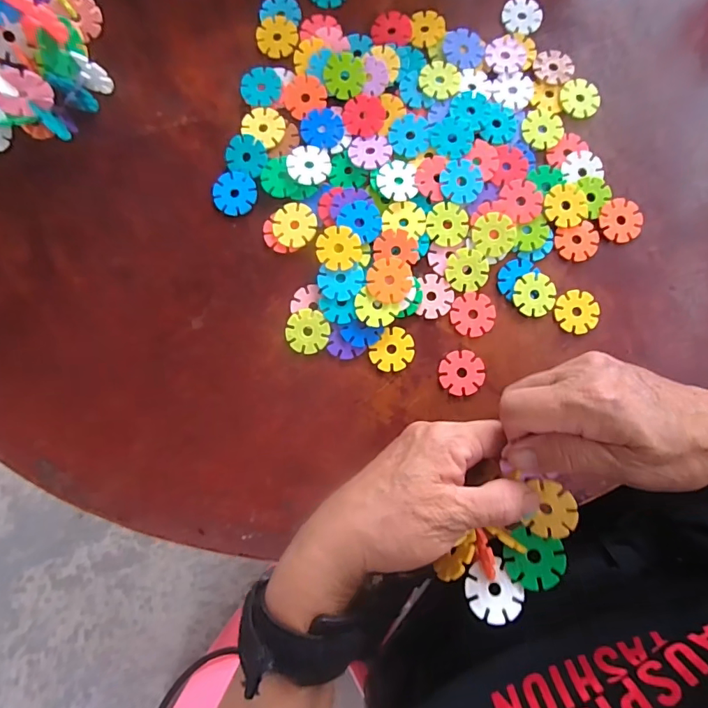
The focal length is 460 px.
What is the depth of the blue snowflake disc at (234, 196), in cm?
33.6
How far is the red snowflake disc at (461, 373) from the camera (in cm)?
32.3
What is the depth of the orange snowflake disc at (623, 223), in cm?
33.6
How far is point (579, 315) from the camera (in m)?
0.327
